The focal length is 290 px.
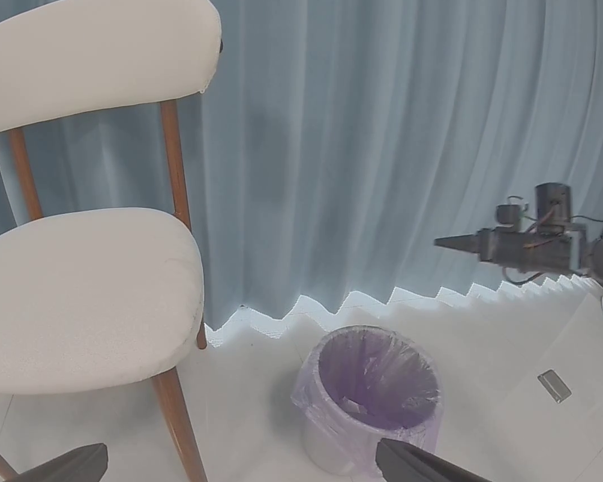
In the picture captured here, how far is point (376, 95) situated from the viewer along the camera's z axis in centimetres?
64.5

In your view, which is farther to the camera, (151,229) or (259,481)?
(259,481)

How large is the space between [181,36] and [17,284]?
37.7cm

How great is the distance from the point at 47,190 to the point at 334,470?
864 mm

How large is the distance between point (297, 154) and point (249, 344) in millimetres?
518

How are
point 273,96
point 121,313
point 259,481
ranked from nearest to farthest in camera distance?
point 121,313 → point 259,481 → point 273,96

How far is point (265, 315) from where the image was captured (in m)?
0.907

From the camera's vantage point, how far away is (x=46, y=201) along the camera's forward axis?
19.57 inches

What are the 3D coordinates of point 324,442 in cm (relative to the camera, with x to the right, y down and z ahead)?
(5.0, 31.6, 39.9)

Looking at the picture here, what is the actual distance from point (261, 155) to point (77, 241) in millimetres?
445

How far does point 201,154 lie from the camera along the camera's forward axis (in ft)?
1.851

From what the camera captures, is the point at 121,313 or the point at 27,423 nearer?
the point at 121,313

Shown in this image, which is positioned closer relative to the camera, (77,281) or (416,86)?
(77,281)

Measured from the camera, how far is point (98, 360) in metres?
0.170

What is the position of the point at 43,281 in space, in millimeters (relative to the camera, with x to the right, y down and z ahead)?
(-279, 31, 238)

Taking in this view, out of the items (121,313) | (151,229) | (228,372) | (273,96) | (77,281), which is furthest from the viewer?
(228,372)

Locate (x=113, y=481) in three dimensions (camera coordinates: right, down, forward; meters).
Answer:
(-0.356, 0.468, 0.366)

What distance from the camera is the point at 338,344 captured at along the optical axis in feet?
1.691

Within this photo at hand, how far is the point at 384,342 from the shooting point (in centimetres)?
53.7

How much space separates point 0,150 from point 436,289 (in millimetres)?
1332

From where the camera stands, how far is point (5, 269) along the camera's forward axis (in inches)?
9.70

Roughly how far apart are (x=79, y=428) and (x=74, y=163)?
24.41 inches

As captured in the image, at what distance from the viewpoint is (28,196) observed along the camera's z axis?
424mm
